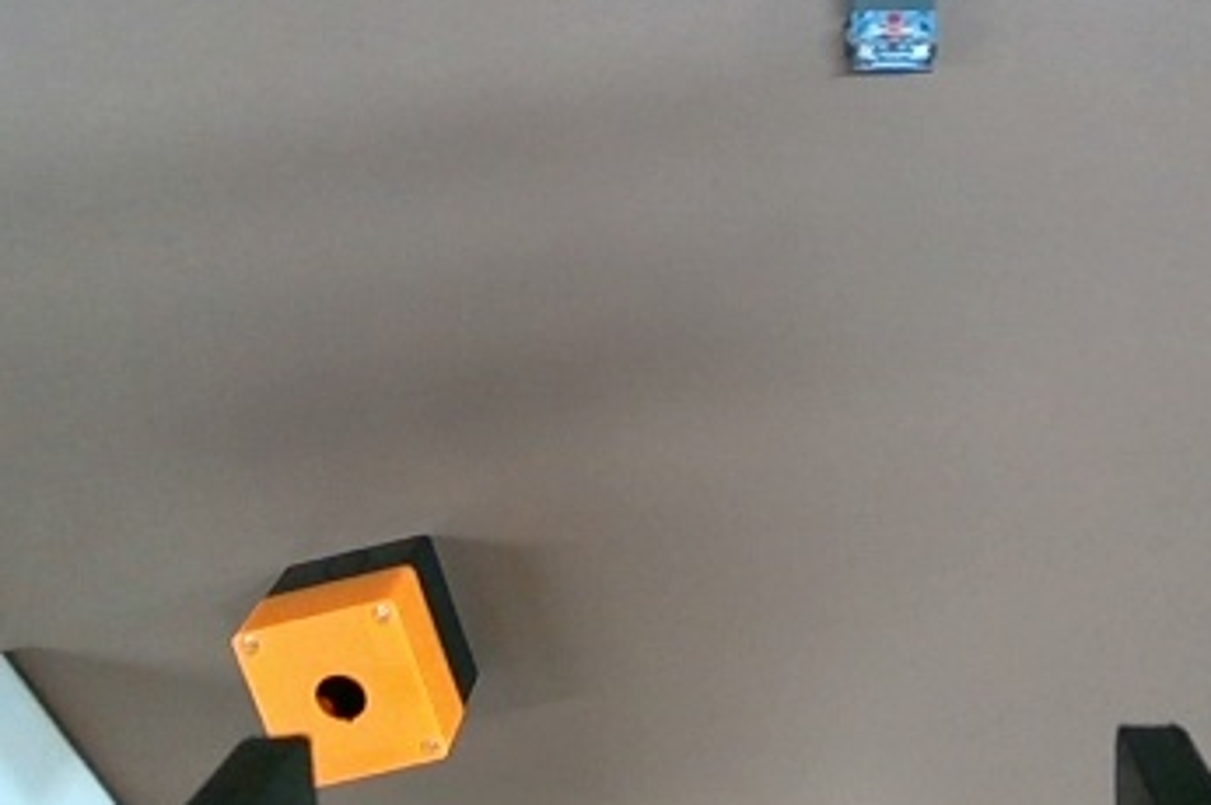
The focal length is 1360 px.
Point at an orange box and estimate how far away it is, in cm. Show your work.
Location: (358, 666)
Endpoints: (322, 562), (391, 768)
Apparent span = √((391 - 322)² + (768 - 562)²) = 217 px
Physical span ≈ 9.5 cm
Distance from the camera = focal length · physical span / apparent span = 1360 · 9.5 / 217 = 59.5 cm
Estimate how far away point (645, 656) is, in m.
0.632
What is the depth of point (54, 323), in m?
0.591
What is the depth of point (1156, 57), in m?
0.567
